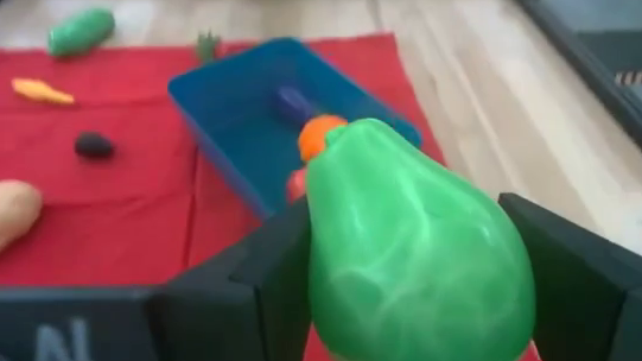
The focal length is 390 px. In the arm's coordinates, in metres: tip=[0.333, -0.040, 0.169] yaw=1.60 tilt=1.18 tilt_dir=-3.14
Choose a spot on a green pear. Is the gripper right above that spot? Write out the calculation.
Green pear: pixel (405, 257)
Spot straight below the gripper: (411, 219)
Offset right in the picture ~ -0.006 m
Offset up in the picture ~ -0.025 m
Picture right, in the arm's axes = (cos(yaw), sin(yaw)) = (cos(1.60), sin(1.60)) = (-0.029, 1.000)
Picture up, in the arm's axes = (-sin(yaw), cos(yaw)) = (-1.000, -0.029)
Move = offset right * picture right + offset up * picture up = -0.006 * (-0.029, 1.000) + (-0.025) * (-1.000, -0.029) = (0.025, -0.005) m
New position = tip + move = (0.333, -0.040) + (0.025, -0.005) = (0.358, -0.045) m
Length of the move = sqrt(0.025**2 + (-0.005)**2) = 0.025 m
Lined up (within 0.02 m)? 0.025 >= 0.02, so no
